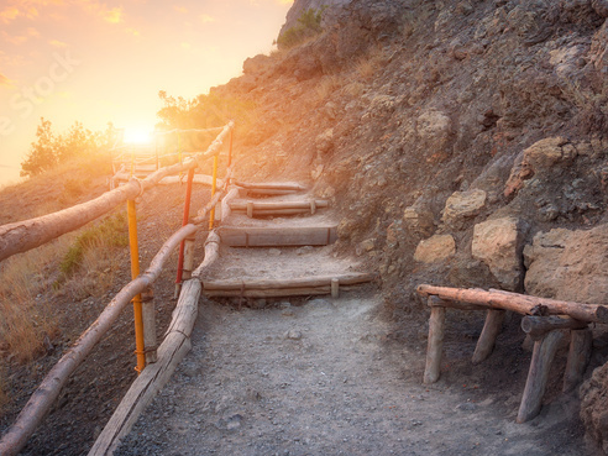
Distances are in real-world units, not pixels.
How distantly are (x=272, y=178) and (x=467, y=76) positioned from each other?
5658mm

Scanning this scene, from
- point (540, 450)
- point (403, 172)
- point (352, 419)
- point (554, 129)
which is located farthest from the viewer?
point (403, 172)

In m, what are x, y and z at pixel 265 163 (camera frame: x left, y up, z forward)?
(1.06, 1.77, 13.21)

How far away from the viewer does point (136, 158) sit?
1644 centimetres

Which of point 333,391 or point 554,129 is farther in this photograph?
point 554,129

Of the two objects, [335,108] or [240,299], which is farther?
[335,108]

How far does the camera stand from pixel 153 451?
12.6 ft

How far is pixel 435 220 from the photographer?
21.5ft

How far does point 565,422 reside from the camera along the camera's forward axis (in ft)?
12.1

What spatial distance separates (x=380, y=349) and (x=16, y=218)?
14.1 metres

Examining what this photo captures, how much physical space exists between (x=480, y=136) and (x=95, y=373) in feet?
18.1

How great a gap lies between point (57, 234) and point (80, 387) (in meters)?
2.73

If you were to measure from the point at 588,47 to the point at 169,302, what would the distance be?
19.3 feet

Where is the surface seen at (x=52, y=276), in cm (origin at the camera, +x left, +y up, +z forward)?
(450, -81, 892)

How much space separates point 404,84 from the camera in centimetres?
977

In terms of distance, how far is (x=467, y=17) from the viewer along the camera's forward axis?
9307 millimetres

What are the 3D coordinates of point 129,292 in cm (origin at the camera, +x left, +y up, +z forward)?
(149, -52, 428)

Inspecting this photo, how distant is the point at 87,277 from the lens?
7.82m

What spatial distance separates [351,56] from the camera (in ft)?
44.7

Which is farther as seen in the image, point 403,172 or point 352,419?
point 403,172

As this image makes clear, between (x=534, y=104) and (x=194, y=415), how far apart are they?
5.14 m

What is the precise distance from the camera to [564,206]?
5.10 m

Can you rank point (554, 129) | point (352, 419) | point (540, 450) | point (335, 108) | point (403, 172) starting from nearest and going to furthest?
point (540, 450) → point (352, 419) → point (554, 129) → point (403, 172) → point (335, 108)
